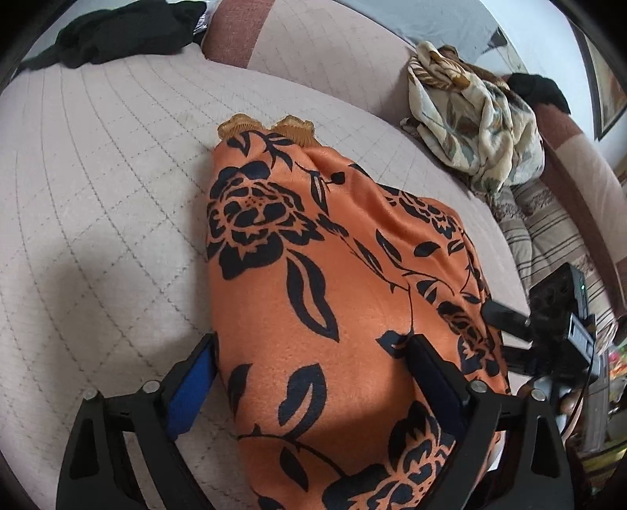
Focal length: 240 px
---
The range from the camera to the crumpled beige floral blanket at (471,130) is 14.4 inches.
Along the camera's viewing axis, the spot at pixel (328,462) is 2.5 inches out.
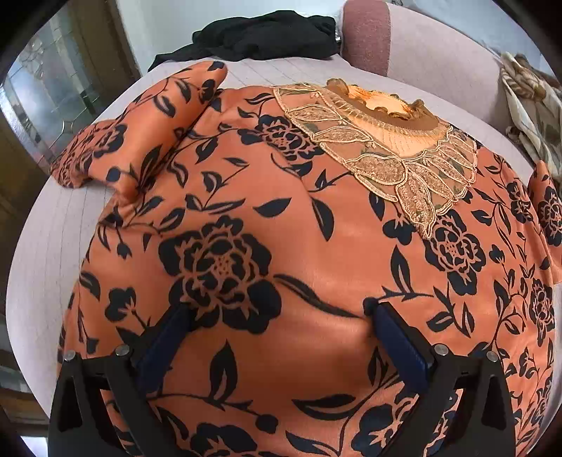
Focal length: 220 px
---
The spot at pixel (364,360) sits 3.7 inches from the camera.
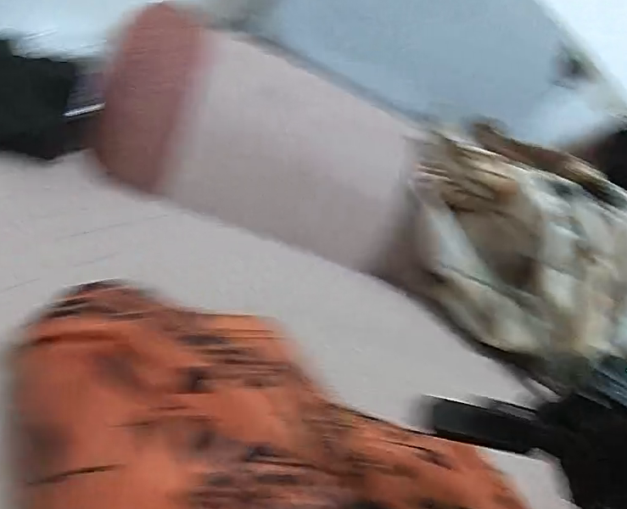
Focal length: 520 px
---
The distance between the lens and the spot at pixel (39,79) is 17.5 inches.
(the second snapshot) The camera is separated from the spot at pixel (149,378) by 2.4 inches.
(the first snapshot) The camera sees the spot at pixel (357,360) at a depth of 3.2 inches.
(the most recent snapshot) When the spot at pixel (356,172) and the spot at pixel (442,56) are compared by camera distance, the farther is the spot at pixel (442,56).
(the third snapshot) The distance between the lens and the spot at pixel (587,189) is 29.1 inches.
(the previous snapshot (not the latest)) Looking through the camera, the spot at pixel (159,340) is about 3.0 inches away.
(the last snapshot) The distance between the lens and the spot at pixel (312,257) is 24.1 inches.
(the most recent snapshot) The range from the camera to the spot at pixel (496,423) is 8.9 inches.
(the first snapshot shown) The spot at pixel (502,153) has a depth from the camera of 13.5 inches.
